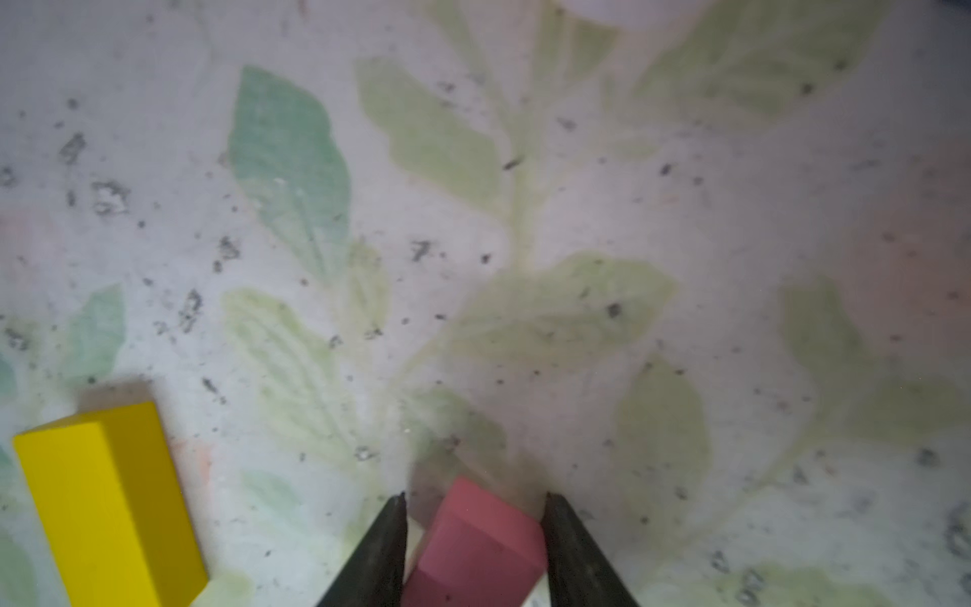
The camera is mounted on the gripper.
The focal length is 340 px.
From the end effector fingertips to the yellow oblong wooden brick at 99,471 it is 10.2 cm.
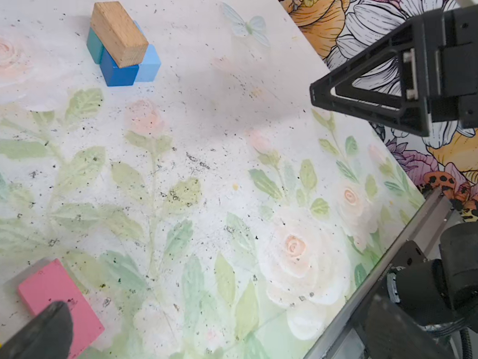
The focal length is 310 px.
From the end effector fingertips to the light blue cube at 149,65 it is 30.6 cm.
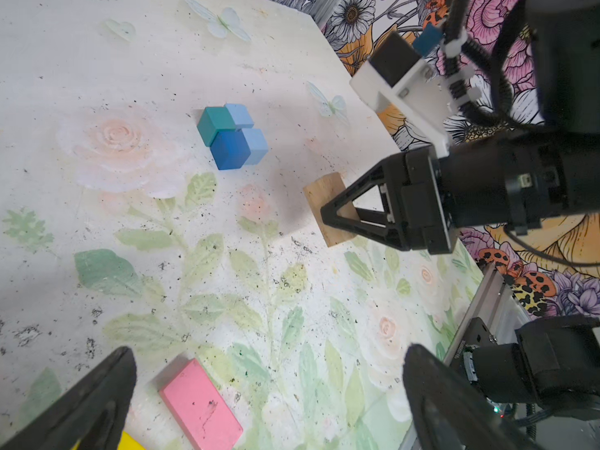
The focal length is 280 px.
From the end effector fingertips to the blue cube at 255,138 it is 26.9 cm.
